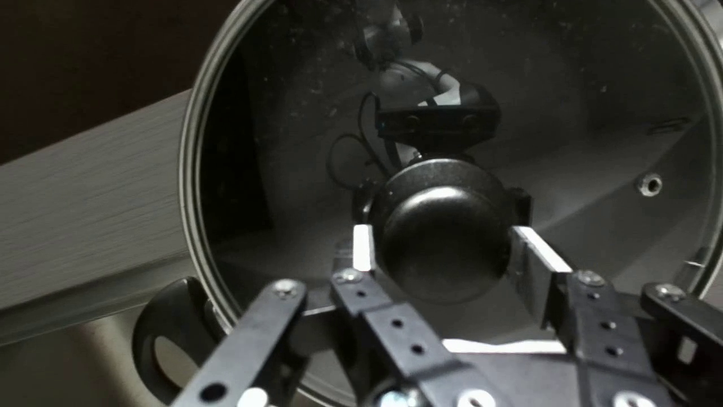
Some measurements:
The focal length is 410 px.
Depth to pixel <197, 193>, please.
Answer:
around 20.3 cm
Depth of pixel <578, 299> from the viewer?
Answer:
around 11.0 cm
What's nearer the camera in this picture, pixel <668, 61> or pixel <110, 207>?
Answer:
pixel <668, 61>
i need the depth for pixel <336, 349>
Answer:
around 12.2 cm
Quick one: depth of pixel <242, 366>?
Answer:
around 8.9 cm
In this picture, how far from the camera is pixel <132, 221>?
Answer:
around 33.8 cm
